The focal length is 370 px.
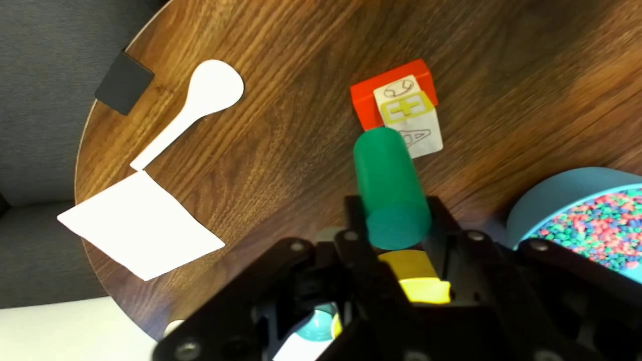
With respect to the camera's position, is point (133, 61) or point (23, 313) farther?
point (23, 313)

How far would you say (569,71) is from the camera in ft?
0.97

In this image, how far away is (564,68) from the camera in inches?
11.60

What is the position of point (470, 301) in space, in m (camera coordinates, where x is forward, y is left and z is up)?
(0.106, -0.042, -0.034)

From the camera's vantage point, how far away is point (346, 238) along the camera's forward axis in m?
0.12

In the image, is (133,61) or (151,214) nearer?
(133,61)

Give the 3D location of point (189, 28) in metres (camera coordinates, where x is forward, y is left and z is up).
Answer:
(0.269, 0.098, 0.112)

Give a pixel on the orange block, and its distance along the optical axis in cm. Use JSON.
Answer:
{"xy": [365, 102], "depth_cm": 27.7}

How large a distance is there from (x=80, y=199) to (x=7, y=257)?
3.517 ft

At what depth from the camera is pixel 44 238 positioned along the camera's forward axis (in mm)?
1126

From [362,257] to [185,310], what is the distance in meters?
0.45

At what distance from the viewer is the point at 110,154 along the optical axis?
1.098 feet

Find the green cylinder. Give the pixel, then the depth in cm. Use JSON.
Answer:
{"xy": [390, 182], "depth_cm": 16.2}

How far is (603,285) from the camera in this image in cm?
10.0

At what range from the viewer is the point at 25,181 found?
1150 mm

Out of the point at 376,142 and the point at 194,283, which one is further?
the point at 194,283

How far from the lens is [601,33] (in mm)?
278

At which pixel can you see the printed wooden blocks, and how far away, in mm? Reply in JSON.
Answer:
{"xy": [411, 118], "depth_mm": 219}

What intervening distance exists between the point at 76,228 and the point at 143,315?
0.17 metres

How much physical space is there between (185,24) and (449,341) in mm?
270
